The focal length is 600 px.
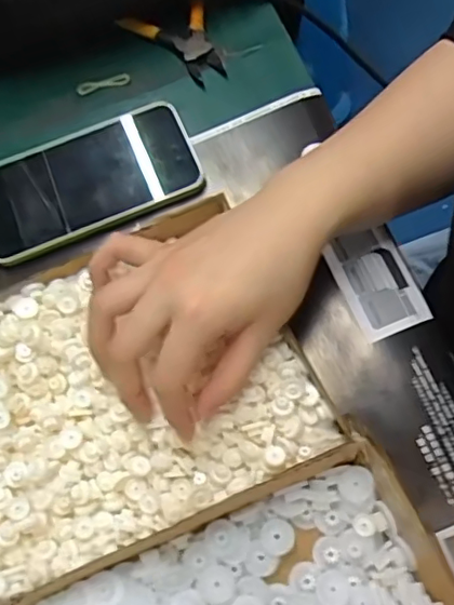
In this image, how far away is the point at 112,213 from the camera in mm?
430

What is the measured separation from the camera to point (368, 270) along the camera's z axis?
0.408 metres

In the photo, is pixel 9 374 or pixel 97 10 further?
pixel 97 10

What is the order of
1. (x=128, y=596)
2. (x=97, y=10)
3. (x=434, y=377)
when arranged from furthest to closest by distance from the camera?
(x=97, y=10) > (x=434, y=377) > (x=128, y=596)

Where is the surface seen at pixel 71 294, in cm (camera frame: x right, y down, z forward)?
(-9.4, -0.4, 37.2)

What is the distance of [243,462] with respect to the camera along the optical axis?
1.172ft

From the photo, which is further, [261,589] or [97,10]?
[97,10]

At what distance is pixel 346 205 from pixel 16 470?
0.243 meters

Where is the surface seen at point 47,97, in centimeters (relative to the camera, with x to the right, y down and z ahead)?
(-13.5, -15.4, 46.9)

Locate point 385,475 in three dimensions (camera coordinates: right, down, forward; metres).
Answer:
(0.089, 0.098, 0.330)

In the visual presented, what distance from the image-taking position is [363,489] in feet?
1.130

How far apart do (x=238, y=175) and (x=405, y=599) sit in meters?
0.299

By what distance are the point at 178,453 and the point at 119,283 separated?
0.109 m

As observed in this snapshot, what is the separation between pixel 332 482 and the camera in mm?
350

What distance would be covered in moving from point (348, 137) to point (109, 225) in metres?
0.176

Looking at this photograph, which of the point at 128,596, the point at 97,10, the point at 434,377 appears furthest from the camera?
the point at 97,10

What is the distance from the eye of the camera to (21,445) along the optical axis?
1.163 feet

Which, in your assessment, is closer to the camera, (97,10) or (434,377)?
(434,377)

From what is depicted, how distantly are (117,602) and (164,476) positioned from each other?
0.240ft

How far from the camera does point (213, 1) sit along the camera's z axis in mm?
472

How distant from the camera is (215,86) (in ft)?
1.529

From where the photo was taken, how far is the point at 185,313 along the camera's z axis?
310mm

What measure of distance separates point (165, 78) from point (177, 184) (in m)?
0.093
